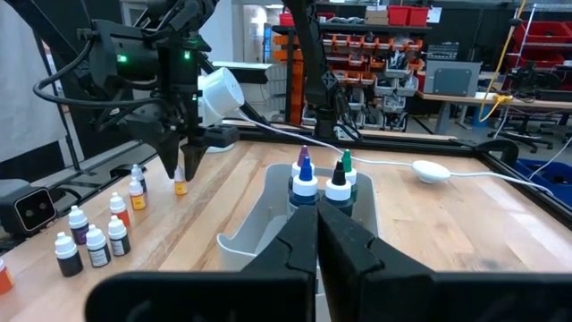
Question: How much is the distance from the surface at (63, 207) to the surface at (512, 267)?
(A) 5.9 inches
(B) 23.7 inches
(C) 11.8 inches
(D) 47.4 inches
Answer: B

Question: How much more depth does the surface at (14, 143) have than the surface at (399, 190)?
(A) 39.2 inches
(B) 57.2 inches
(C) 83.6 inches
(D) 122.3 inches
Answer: B

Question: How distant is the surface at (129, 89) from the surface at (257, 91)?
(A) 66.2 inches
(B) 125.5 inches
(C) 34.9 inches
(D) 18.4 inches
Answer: B

